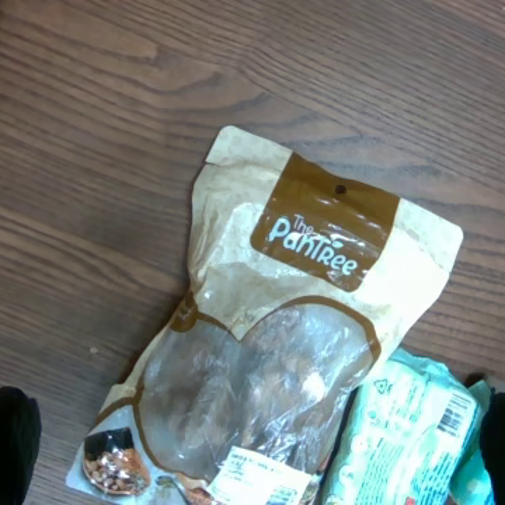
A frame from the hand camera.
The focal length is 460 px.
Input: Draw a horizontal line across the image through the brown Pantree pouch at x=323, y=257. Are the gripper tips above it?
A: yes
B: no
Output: B
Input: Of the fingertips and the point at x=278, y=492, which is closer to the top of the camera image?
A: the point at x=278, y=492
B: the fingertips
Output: B
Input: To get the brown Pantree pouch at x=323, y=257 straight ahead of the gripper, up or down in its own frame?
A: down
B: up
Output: A
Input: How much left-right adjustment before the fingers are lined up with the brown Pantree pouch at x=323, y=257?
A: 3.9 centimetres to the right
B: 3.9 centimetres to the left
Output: A
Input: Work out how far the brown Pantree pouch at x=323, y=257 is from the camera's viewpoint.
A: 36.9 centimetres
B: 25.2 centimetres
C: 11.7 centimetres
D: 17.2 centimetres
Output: B
